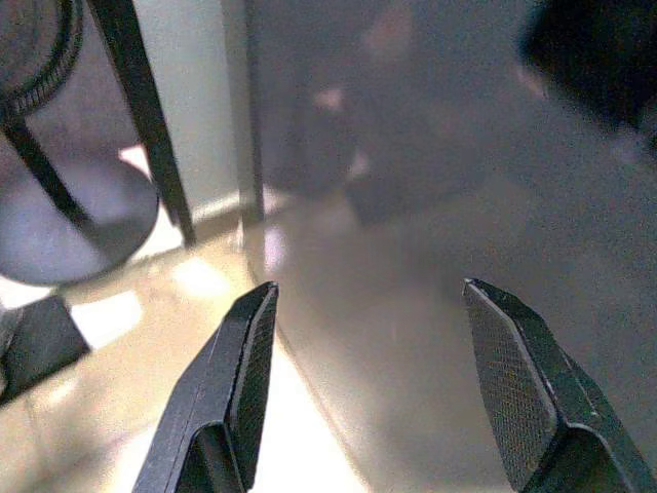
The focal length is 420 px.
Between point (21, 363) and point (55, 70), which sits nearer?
point (55, 70)

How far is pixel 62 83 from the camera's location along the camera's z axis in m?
0.611

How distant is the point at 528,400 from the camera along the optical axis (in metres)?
0.076

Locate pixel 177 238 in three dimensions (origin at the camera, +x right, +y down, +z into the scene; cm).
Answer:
(-33.2, -1.2, 91.3)

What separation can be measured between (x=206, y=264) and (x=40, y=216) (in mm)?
351

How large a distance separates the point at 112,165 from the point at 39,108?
0.336 meters

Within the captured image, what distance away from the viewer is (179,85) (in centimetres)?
63.7

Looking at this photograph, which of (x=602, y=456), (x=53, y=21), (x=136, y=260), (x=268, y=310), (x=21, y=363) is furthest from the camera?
(x=136, y=260)

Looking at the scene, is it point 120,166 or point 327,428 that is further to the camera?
point 120,166

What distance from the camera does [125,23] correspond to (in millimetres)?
526

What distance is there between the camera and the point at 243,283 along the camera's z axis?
3.003ft

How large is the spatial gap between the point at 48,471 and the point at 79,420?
85mm

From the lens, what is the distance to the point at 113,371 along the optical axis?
79.7 cm

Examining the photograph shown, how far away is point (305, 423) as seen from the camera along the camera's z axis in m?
0.744

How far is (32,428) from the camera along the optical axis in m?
0.743

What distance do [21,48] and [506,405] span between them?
0.736 meters

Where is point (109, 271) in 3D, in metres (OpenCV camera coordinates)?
(-0.457, 0.057, 0.866)

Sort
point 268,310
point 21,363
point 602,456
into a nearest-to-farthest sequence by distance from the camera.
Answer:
1. point 602,456
2. point 268,310
3. point 21,363

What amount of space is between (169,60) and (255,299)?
60.5 cm

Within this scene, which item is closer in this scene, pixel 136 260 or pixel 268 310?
pixel 268 310

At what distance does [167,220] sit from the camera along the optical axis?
91.8 centimetres

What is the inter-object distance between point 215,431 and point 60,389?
89.4 centimetres

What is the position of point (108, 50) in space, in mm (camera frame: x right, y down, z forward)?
(-312, -275, 586)
